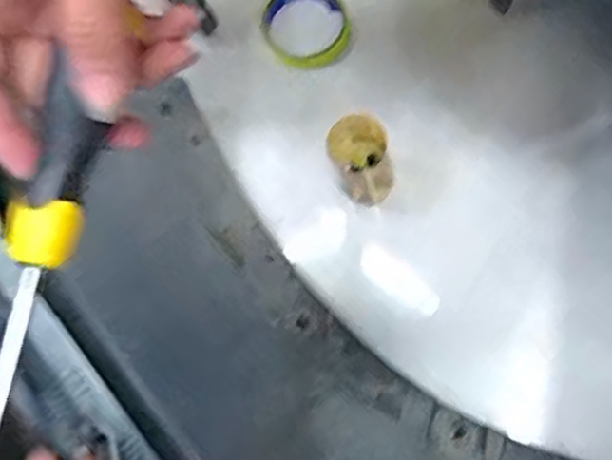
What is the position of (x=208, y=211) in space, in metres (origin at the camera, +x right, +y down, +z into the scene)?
(-0.086, -0.017, 0.655)

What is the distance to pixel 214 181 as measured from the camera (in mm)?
664

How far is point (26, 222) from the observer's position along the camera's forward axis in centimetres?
29.3

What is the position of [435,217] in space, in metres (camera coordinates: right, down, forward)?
(0.118, -0.012, 0.643)

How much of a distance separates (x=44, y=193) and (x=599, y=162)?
1.650 feet

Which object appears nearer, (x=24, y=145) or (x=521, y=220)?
(x=24, y=145)

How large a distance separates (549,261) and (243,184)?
0.286 metres

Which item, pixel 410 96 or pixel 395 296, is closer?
pixel 395 296

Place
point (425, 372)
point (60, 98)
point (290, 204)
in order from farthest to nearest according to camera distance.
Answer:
point (290, 204) > point (425, 372) > point (60, 98)

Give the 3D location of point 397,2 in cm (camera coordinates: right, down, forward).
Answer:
(9.2, -22.8, 71.3)

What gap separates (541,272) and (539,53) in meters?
0.212

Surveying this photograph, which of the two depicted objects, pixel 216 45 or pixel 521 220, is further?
pixel 216 45

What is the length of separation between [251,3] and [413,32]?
0.164 m

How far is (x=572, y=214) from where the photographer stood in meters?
0.626

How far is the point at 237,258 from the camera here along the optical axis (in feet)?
2.106

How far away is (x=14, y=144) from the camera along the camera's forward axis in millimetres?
296

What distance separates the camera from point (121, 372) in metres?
0.608

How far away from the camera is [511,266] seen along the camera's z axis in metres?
0.621

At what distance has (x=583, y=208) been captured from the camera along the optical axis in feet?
2.051

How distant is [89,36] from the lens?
268mm

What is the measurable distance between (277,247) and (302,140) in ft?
0.380

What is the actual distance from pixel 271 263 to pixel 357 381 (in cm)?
12.7

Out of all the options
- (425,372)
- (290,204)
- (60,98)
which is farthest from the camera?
(290,204)
